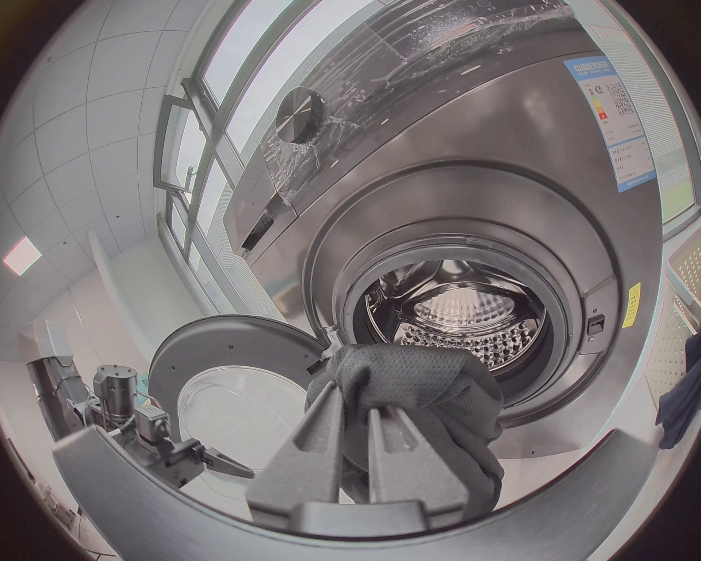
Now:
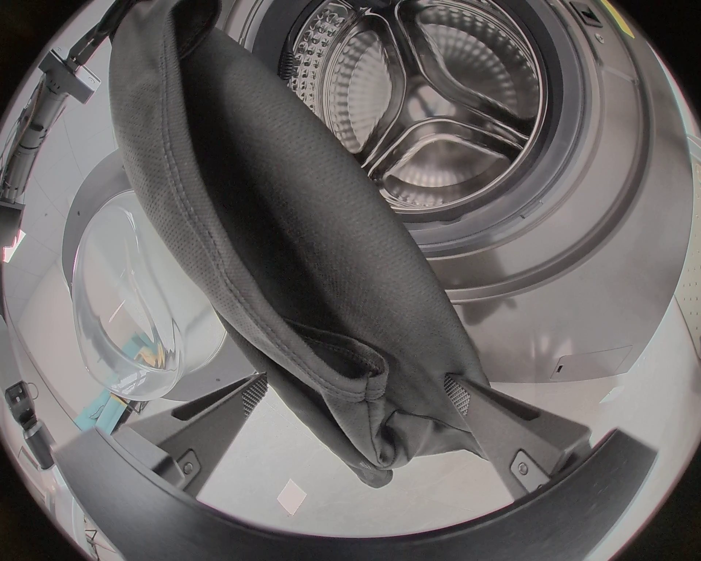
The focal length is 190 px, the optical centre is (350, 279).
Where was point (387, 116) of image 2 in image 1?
[424, 269]
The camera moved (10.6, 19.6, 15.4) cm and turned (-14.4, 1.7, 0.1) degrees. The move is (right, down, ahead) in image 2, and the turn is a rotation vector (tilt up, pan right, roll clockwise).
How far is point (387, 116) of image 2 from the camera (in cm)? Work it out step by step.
In image 1: (424, 269)
Lens distortion: too large to triangulate
Estimated depth ~ 32.2 cm
